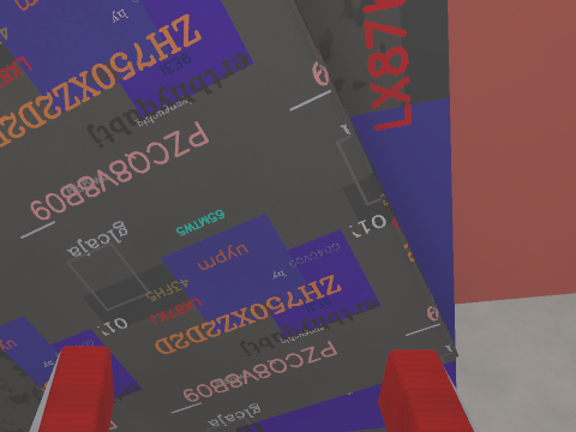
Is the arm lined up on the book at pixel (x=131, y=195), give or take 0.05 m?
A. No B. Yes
B
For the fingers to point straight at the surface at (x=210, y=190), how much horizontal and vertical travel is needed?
0.007 m to the left; 0.014 m up
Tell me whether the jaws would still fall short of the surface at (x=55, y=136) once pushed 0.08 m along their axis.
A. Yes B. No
B
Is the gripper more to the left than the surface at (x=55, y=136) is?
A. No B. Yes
A
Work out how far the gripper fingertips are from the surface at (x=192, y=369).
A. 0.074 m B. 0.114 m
A
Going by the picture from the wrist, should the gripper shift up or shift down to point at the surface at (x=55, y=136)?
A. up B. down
A
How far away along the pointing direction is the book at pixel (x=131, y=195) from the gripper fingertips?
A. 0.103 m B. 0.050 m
B
